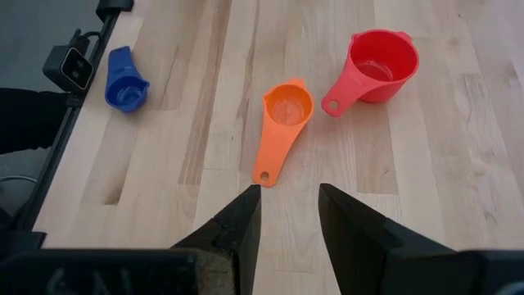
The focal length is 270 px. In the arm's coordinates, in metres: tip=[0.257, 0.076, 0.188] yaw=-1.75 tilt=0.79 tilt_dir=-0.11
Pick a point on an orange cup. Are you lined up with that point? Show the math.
Orange cup: pixel (282, 123)
Where the gripper would land, going straight down: (285, 241)
Offset right in the picture ≈ -0.001 m
Offset up in the picture ≈ 0.143 m
Picture right, in the arm's axes = (cos(yaw), sin(yaw)) = (cos(-1.75), sin(-1.75)) = (-0.178, -0.984)
Picture up, in the arm's axes = (-sin(yaw), cos(yaw)) = (0.984, -0.178)
Move = offset right × picture right + offset up × picture up = -0.001 × (-0.178, -0.984) + 0.143 × (0.984, -0.178) = (0.141, -0.024) m
Target = tip + move = (0.257, 0.076) + (0.141, -0.024) = (0.398, 0.052) m
Distance to move = √(0.141² + (-0.024)²) = 0.143 m
Lined up (within 0.02 m)? 0.143 ≥ 0.02, so no
